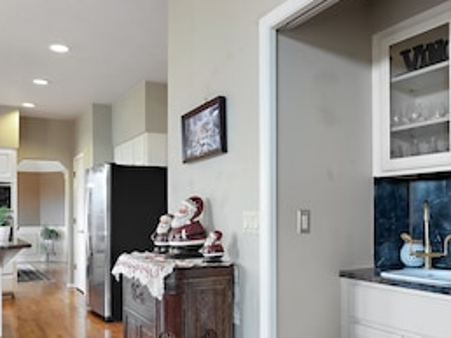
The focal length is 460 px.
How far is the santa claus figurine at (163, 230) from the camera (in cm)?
260.4
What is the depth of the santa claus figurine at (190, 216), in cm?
252.1
